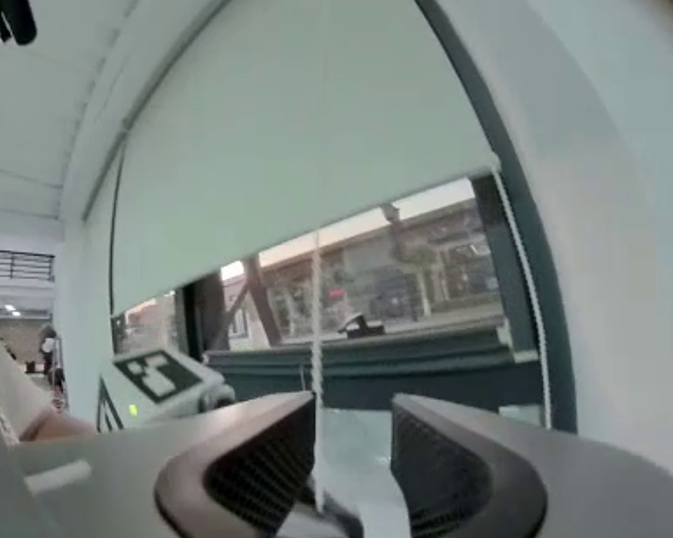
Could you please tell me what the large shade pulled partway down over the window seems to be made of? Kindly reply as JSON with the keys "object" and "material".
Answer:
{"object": "window shade", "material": "fabric"}
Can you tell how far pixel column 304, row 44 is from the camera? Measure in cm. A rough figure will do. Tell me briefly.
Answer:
Somewhere near 50 cm.
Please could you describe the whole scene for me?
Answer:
This is an indoor view of a large, dark-framed window with a pale roller shade partly lowered, and a building is visible outside through the uncovered part. A gripper with dark, ridged jaws is in the foreground, with a light cord hanging in front of the window. On the left, there is a white device with black-and-white square markers, and more of the room can be seen beyond it.
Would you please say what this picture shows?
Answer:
A gripper's two dark jaws are in front of a window with a pale roller shade partly lowered and a light-coloured cord hanging down between the jaws.
